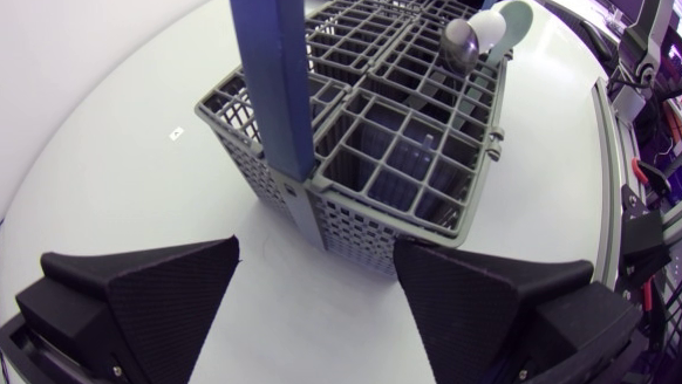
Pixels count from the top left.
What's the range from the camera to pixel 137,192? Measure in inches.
Around 9.4in.

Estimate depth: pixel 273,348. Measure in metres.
About 0.175m.

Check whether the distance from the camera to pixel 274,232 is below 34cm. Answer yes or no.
yes

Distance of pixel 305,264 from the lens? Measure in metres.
Around 0.206m.

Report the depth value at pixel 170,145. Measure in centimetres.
Pixel 170,145 sits about 26.6cm away.

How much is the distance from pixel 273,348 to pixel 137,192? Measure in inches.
approx 8.8in

